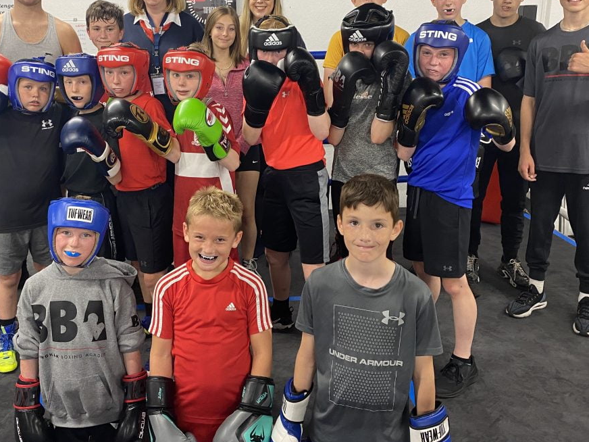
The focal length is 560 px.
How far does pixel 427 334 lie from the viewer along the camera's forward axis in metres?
1.57

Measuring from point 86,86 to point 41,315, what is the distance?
974 millimetres

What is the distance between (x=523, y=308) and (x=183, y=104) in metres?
2.06

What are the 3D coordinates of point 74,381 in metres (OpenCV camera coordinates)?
(-0.72, 0.53, 1.80)

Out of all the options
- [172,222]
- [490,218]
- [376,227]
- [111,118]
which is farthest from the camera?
[490,218]

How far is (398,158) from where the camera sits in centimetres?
243

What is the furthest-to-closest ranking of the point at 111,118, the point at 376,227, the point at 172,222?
1. the point at 172,222
2. the point at 111,118
3. the point at 376,227

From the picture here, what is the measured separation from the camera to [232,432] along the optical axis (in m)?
1.73

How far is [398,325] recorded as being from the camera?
156cm

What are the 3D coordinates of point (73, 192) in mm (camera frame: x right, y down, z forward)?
(-974, -126, 2377)

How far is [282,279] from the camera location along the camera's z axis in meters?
2.66

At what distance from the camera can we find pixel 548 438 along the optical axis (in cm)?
212

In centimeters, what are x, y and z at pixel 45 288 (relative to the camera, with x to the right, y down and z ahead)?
(-82, 23, 179)

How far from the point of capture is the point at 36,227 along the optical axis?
2.34 m

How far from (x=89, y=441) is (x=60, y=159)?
3.80 ft

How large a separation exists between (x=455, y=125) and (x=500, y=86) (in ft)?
4.60

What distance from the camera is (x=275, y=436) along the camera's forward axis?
1.67 meters

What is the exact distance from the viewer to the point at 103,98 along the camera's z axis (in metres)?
2.49

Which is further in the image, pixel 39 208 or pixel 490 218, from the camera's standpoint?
pixel 490 218

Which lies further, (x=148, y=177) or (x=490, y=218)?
(x=490, y=218)

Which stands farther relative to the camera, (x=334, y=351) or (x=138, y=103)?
(x=138, y=103)

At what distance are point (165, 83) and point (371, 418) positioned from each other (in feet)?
5.04

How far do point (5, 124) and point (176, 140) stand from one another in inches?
28.2
